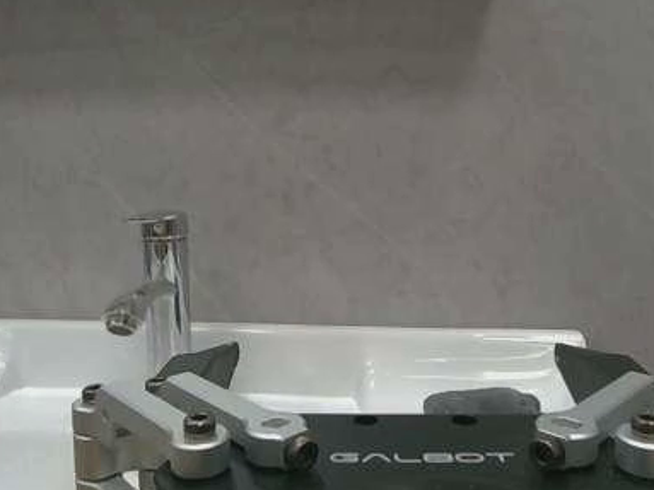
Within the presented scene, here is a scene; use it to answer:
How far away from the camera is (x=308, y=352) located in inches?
26.94

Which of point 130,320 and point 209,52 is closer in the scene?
point 130,320

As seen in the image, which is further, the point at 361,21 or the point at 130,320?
the point at 361,21

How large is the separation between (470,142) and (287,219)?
0.671ft

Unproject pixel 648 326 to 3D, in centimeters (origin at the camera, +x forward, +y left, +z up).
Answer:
(66.7, -32.8, -8.4)

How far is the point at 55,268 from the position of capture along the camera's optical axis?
736mm

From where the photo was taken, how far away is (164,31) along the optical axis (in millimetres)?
695

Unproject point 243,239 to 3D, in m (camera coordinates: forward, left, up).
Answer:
(0.708, 0.087, 0.006)

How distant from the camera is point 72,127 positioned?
71.8 centimetres

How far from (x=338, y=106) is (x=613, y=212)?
300mm

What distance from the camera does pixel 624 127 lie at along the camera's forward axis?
64.8 cm

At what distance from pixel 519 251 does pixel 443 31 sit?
0.24 metres

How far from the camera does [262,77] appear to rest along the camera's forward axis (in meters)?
0.69

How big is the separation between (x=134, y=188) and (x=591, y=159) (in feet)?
1.56

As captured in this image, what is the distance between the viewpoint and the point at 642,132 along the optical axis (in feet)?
2.12

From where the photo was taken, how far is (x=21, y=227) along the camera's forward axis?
737 mm

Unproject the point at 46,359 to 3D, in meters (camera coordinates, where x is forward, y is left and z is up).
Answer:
(0.715, 0.289, -0.118)

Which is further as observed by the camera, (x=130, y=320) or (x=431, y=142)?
(x=431, y=142)

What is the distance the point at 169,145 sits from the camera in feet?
2.32

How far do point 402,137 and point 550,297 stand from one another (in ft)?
0.74

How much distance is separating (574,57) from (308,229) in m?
0.32
